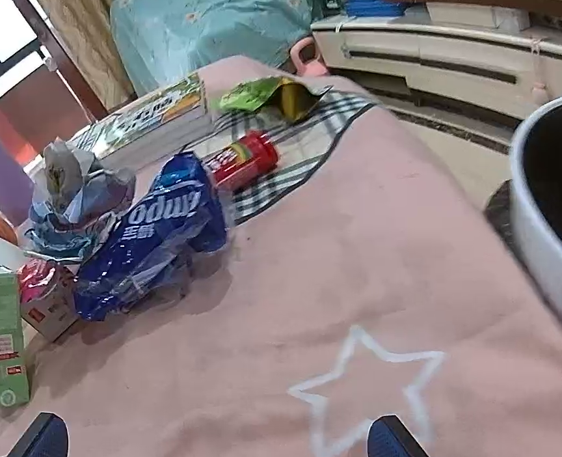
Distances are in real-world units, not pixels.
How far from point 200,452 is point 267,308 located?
73 mm

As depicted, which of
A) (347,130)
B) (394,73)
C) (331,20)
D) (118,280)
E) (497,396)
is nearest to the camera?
(497,396)

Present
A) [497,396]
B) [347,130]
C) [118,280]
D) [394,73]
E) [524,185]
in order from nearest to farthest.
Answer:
1. [497,396]
2. [524,185]
3. [118,280]
4. [347,130]
5. [394,73]

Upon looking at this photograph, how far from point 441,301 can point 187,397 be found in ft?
0.37

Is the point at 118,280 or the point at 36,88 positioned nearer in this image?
the point at 118,280

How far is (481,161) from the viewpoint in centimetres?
99.3

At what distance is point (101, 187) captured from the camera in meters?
0.20

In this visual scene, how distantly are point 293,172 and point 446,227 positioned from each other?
4.83 inches

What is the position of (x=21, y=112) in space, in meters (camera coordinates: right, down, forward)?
(-2.316, -1.202, 3.072)

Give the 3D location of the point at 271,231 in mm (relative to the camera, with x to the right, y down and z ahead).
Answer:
(-5, 2, 228)

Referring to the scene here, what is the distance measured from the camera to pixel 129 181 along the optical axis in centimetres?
21.6

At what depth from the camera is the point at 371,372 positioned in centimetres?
13.8

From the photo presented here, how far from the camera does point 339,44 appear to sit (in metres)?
1.46

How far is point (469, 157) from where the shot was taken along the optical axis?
1.02 metres

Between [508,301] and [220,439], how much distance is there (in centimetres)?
12.1

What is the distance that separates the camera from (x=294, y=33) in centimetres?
156.9

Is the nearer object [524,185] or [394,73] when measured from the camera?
[524,185]

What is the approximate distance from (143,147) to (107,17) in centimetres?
214.1

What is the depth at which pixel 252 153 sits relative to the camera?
0.27m

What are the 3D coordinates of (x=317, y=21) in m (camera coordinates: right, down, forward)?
(0.181, -0.880, 1.540)

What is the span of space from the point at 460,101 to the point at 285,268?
1.19m

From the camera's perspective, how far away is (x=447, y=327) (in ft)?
0.45
